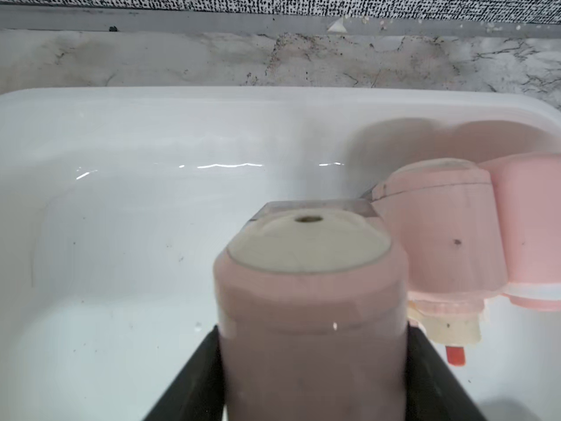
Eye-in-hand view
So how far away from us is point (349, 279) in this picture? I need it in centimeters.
6.7
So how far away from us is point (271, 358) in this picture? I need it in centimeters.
6.9
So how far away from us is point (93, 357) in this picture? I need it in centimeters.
20.6
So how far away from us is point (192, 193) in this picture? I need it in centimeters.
21.3
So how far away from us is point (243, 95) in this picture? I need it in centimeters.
15.2
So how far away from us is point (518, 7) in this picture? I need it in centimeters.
24.4
